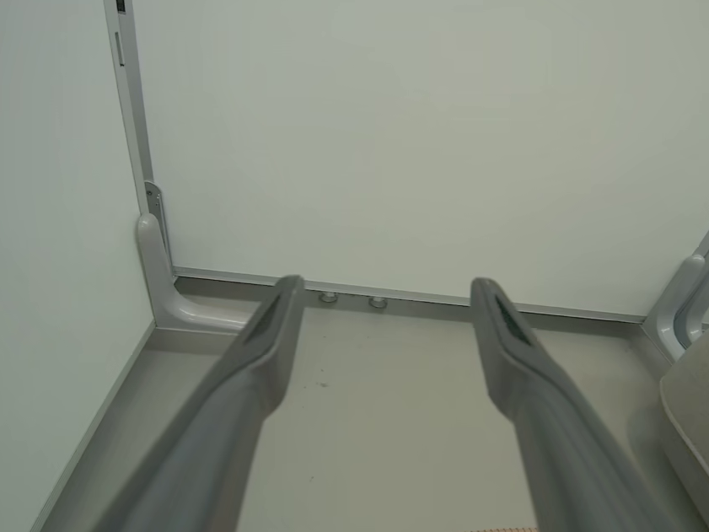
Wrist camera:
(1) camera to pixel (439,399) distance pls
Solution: Approximately 68.5 cm.
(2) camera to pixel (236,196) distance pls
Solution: Approximately 66.7 cm.
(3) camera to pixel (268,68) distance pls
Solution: Approximately 55.8 cm.
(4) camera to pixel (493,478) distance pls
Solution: Approximately 57.8 cm.
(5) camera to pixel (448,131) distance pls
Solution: Approximately 60.4 cm.
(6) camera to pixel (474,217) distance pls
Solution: Approximately 68.8 cm.
